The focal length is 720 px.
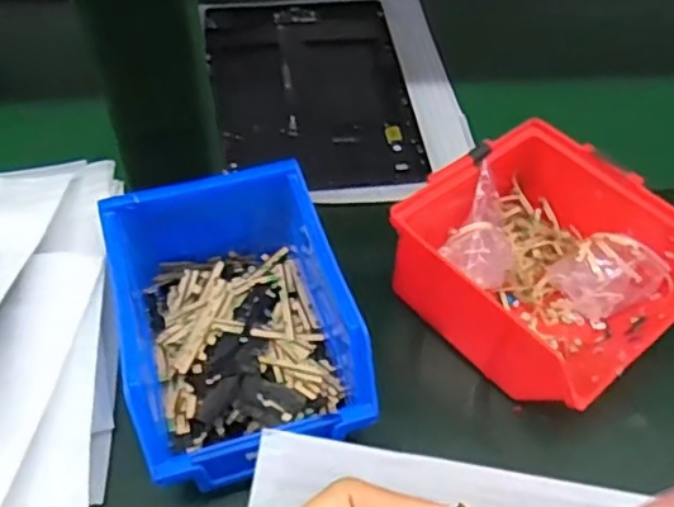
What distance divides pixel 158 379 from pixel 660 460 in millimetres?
252

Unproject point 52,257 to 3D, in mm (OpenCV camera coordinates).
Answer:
(-151, 2, 384)

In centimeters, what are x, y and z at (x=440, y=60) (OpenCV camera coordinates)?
(8.4, -15.7, 58.5)

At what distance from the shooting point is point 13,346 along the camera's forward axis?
35.4cm

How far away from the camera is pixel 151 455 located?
0.31 m

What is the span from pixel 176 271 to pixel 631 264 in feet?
0.82

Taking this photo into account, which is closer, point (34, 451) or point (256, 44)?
point (34, 451)

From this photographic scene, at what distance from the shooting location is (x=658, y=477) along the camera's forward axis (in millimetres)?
356

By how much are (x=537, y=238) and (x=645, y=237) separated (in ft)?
0.20

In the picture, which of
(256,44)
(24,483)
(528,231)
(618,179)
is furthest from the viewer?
(256,44)

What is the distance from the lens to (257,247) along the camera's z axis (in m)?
0.42

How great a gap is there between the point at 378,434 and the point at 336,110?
247mm

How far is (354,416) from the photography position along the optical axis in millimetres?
331

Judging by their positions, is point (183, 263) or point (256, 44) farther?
point (256, 44)

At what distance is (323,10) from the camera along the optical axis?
2.071 ft

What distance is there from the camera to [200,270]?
1.321 ft

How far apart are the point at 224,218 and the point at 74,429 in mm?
135

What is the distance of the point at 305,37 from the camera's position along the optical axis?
606 millimetres

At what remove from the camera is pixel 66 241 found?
1.285ft

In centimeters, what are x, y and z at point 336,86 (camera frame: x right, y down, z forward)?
(0.0, -12.9, 56.1)

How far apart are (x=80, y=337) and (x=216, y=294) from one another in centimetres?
7.3

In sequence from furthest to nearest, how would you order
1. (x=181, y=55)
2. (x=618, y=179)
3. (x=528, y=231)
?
(x=528, y=231), (x=618, y=179), (x=181, y=55)

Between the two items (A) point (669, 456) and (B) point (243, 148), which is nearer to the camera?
(A) point (669, 456)
